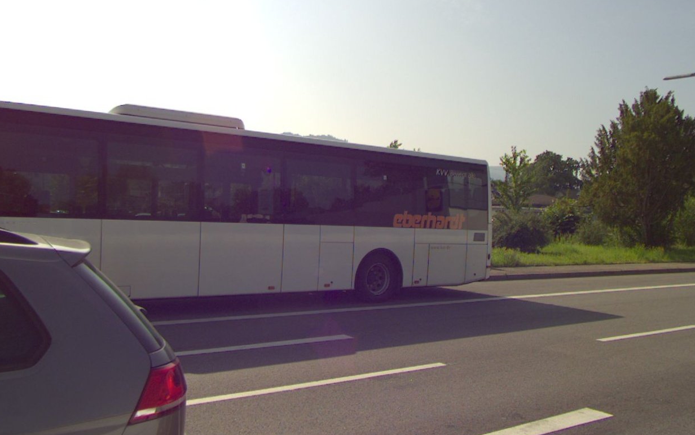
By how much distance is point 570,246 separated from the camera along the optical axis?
83.0 ft

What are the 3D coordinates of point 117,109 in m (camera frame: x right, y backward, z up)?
(-3.62, -8.45, 1.63)

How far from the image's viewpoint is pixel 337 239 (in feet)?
33.9

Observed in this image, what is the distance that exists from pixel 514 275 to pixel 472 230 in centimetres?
495

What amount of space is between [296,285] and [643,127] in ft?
77.3

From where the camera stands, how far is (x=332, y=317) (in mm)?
8542

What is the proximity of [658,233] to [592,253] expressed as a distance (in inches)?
362

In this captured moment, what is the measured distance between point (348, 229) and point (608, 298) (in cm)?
577

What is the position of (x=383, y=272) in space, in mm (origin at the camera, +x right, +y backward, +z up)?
(704, -11180, -1053)

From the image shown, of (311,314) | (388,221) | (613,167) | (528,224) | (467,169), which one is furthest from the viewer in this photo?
(613,167)

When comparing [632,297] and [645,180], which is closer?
[632,297]

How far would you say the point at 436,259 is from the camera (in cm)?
1188

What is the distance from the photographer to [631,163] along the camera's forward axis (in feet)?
94.7

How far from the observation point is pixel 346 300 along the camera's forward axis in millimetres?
10362

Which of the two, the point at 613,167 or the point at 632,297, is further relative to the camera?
the point at 613,167

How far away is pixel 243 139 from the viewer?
9210 mm

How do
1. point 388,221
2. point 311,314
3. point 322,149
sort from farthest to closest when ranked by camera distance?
point 388,221, point 322,149, point 311,314

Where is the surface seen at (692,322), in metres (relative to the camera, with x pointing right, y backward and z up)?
(5.57, -9.58, -1.64)

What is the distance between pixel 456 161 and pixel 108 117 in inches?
287

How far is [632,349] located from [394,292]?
17.4 ft

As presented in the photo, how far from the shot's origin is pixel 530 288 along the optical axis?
1349 cm

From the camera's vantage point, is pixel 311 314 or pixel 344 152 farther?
pixel 344 152

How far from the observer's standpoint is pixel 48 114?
737 cm
